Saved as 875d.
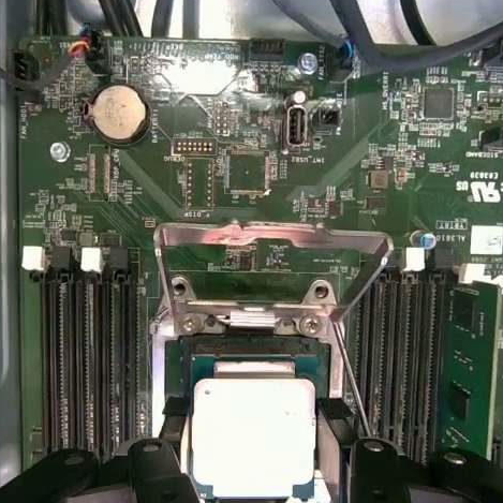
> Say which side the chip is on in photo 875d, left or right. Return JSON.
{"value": "right"}
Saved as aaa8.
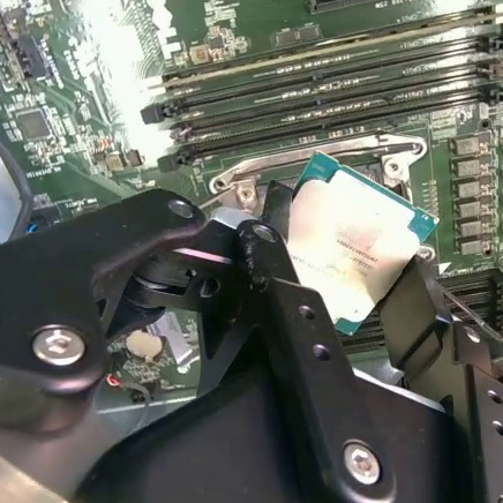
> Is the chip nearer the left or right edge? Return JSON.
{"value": "left"}
